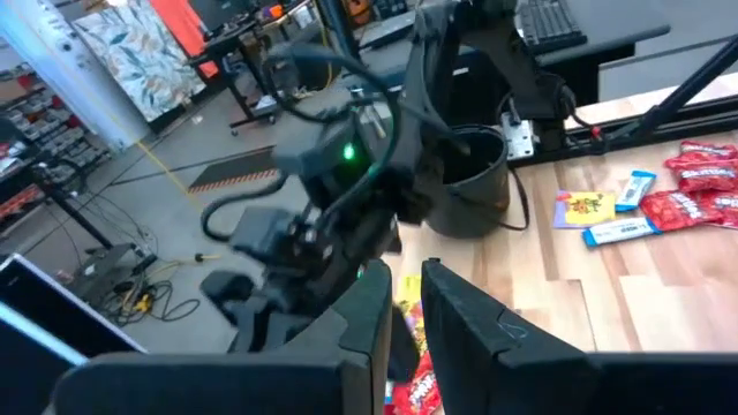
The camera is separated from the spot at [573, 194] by sixty-one centimetres.
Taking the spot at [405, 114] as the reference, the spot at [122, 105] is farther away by four hundred eighty-one centimetres.
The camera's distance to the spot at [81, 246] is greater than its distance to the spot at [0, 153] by ninety-seven centimetres.
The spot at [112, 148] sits five hundred thirty centimetres from the camera.
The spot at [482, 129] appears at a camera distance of sixty-three centimetres.
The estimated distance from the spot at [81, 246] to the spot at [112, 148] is two hundred seventy-four centimetres.
